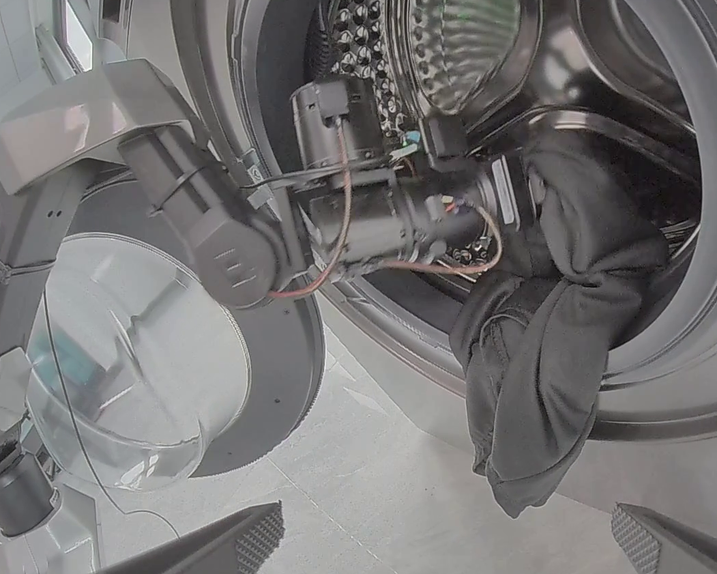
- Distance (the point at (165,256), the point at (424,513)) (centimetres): 52.1
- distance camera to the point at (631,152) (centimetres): 32.3
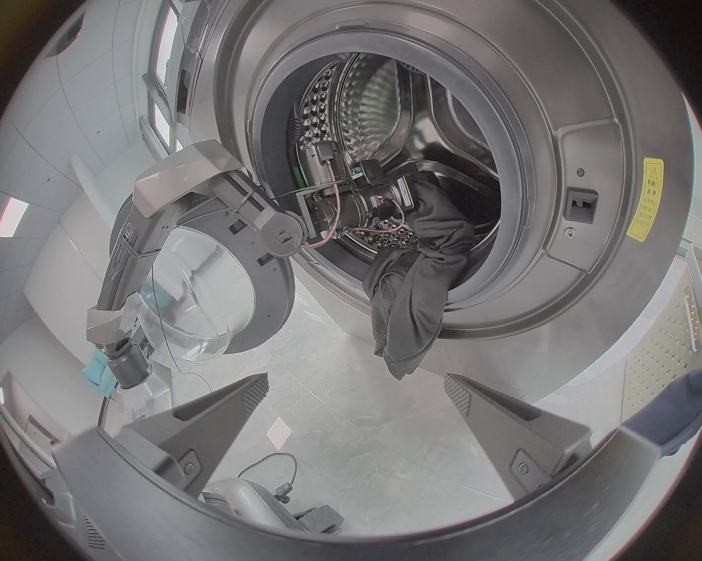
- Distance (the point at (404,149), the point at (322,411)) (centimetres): 73.2
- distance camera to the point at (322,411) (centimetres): 50.1
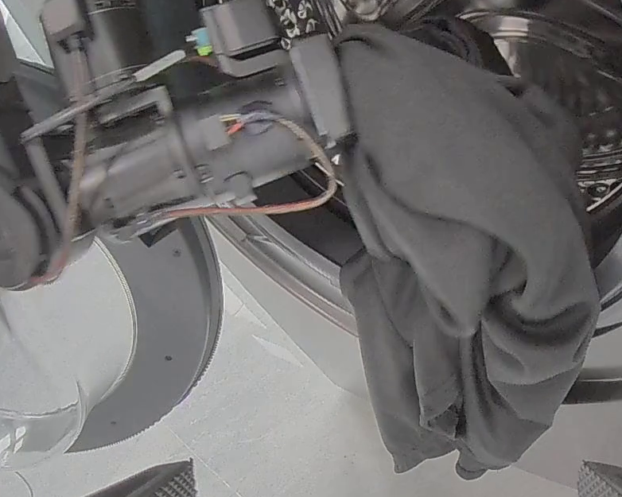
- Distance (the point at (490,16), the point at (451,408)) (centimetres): 37.6
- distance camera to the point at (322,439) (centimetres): 61.2
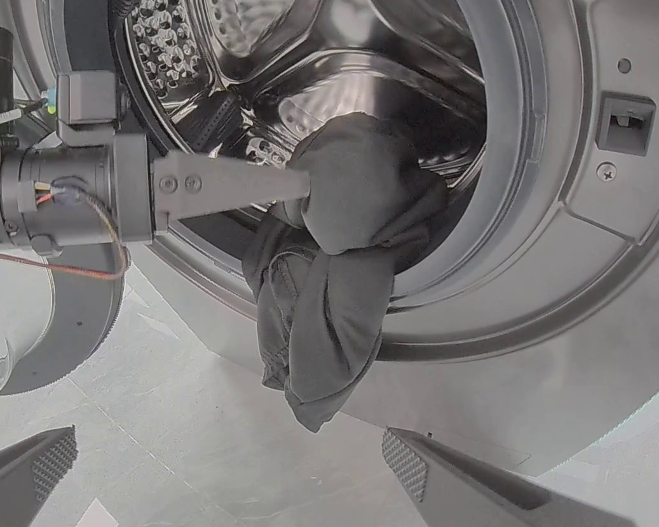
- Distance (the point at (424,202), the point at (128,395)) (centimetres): 68.7
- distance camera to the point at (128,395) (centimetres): 58.8
